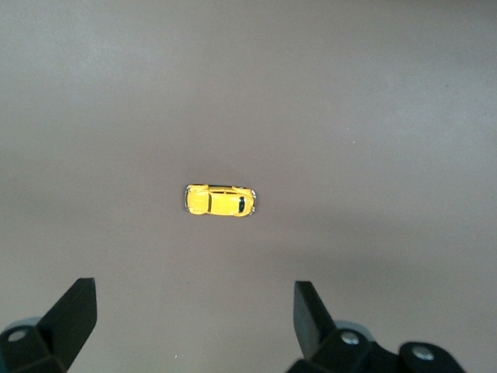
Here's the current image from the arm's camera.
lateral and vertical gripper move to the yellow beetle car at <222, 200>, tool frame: 1.8 cm to the right and 3.7 cm down
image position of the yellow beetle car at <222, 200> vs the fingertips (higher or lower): higher
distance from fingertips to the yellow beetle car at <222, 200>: 35.8 cm
